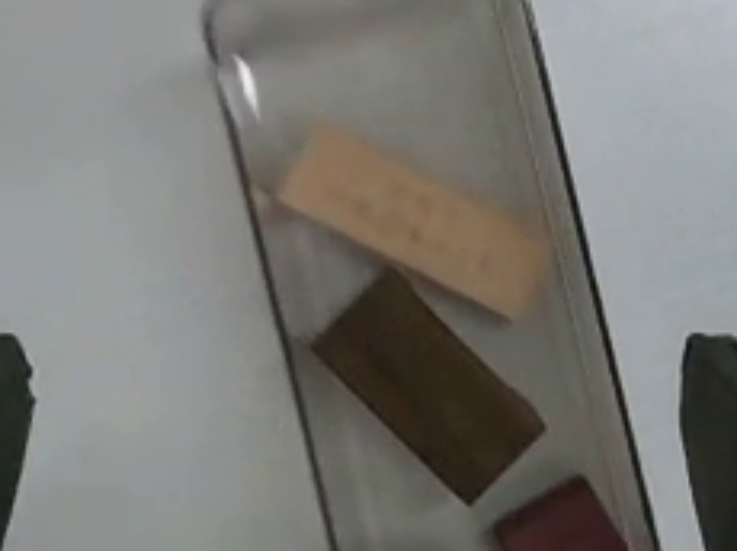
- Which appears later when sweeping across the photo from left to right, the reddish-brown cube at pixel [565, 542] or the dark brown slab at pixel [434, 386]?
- The reddish-brown cube.
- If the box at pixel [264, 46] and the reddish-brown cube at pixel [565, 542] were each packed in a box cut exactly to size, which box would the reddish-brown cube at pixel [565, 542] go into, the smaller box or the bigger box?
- The smaller box.
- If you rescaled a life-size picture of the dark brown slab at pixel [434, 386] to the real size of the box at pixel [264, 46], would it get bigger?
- Yes.
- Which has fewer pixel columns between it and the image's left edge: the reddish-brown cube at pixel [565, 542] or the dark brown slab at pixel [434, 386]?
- The dark brown slab.
